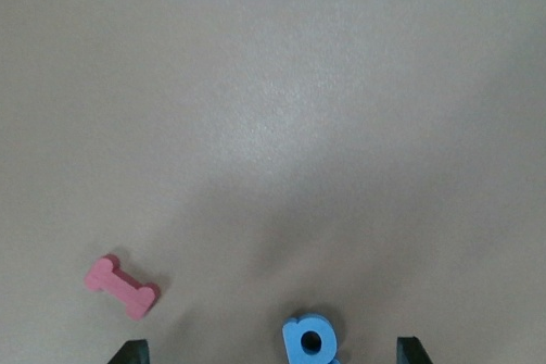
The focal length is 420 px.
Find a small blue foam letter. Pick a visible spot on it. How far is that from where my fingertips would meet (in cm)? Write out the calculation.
Where the fingertips would meet: at (274, 344), depth ≈ 16.4 cm
Small blue foam letter: at (310, 336), depth ≈ 20.2 cm
Ahead = object depth - fingertip depth = 20.2 - 16.4 = 3.8 cm
Right of the fingertips ≈ 1.5 cm
Down from the fingertips ≈ 1.0 cm
Straight-line distance = √(ahead² + right² + down²) = √(3.8² + 1.5² + 1.0²) = 4.2 cm
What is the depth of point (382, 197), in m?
0.199
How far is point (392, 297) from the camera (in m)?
0.201
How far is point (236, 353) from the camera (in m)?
0.201
